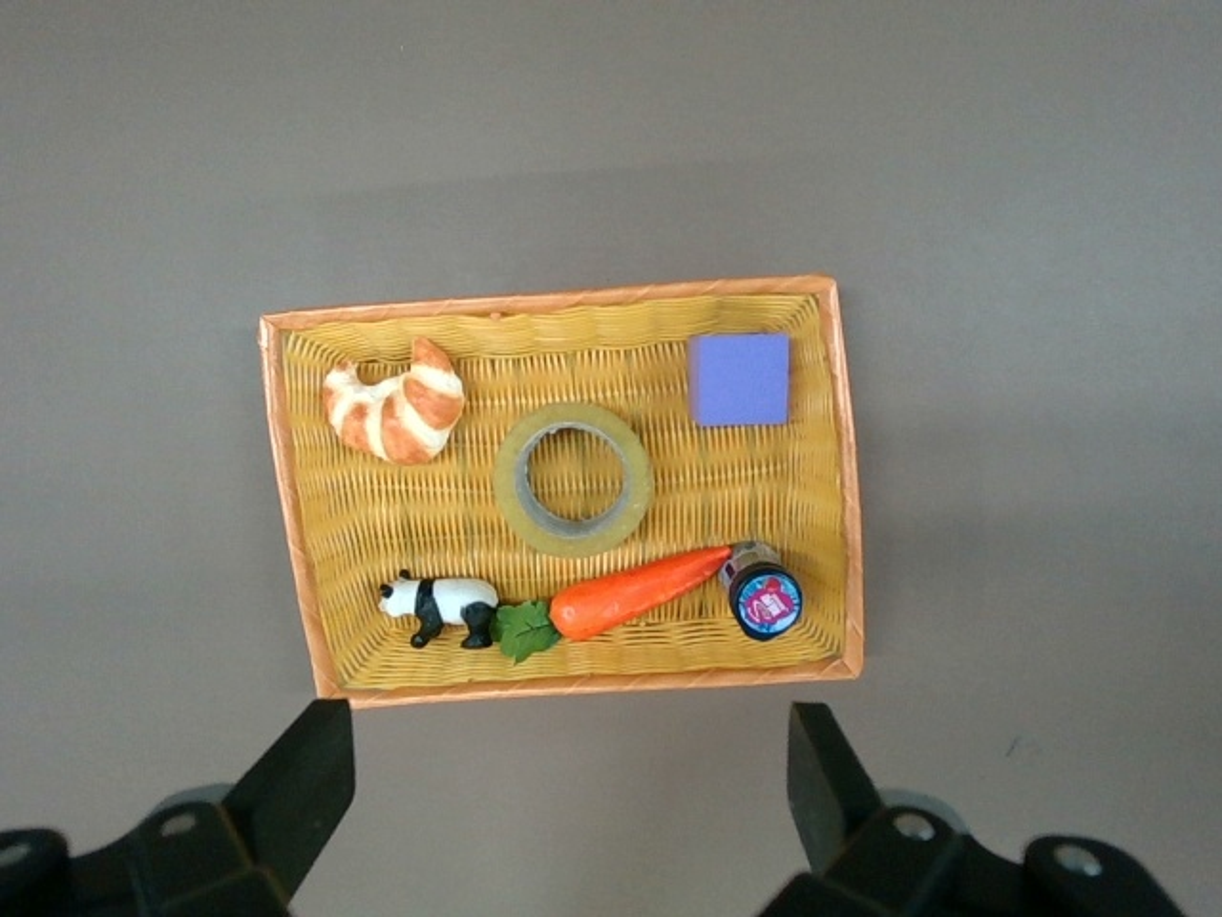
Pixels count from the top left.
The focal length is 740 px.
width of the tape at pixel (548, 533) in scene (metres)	0.111
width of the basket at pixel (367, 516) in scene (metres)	0.279
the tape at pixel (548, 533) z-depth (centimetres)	53.2
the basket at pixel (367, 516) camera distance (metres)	0.575
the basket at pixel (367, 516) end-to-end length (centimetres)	39.9
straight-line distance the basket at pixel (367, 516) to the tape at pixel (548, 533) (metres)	0.152
